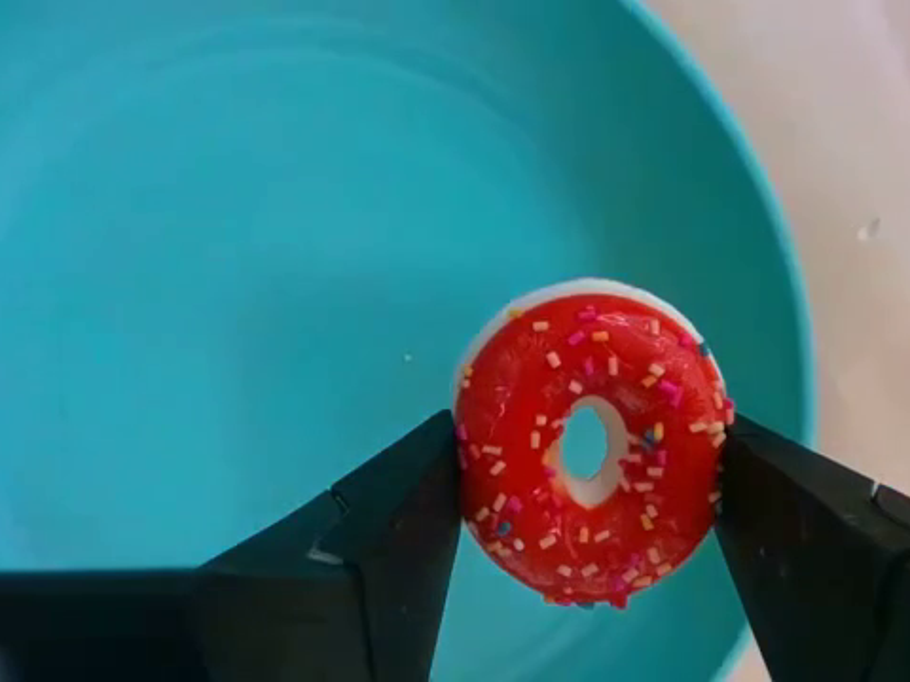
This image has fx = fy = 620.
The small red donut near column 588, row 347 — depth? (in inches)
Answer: 3.5
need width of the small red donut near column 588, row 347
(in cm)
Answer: 3.9
